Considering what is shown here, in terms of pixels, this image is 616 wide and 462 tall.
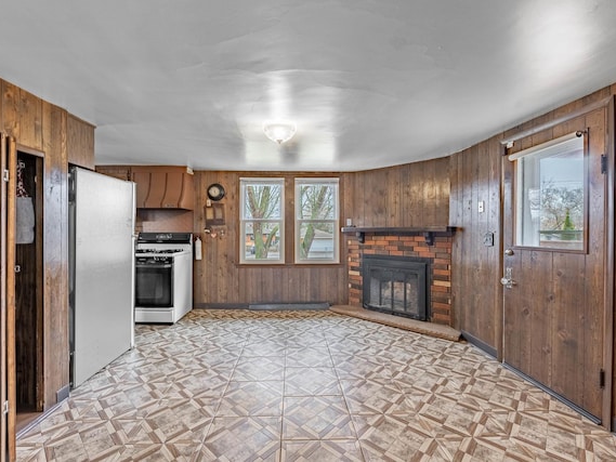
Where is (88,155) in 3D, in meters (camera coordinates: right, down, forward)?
(-1.98, -0.68, 2.86)

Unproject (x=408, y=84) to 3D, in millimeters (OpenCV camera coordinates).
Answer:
(649, -949, 2132)

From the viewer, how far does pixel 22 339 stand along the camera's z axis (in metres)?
2.32

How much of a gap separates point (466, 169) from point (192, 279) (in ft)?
13.8

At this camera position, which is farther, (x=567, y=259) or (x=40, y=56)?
(x=567, y=259)

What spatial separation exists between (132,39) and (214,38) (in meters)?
0.41

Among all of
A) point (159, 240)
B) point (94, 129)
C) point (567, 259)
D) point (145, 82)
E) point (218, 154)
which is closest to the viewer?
point (145, 82)

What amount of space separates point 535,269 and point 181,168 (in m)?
4.52

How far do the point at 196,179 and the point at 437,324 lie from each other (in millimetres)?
4164

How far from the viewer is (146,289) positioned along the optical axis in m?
4.35

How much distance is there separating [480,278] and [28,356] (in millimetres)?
4181

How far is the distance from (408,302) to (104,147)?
173 inches

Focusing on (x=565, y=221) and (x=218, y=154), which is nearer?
(x=565, y=221)

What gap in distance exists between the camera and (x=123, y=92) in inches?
86.8

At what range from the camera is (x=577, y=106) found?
2418mm

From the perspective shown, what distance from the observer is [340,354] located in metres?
3.41

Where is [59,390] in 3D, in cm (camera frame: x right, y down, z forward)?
(-190, 121, 242)

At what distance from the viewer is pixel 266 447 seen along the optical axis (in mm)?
1934

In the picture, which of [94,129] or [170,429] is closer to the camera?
[170,429]

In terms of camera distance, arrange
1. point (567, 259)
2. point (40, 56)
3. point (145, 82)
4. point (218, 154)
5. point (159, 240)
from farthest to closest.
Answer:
point (159, 240) > point (218, 154) > point (567, 259) > point (145, 82) > point (40, 56)

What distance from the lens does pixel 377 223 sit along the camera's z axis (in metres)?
5.11

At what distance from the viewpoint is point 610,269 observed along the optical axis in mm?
2186

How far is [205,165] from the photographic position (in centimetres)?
475
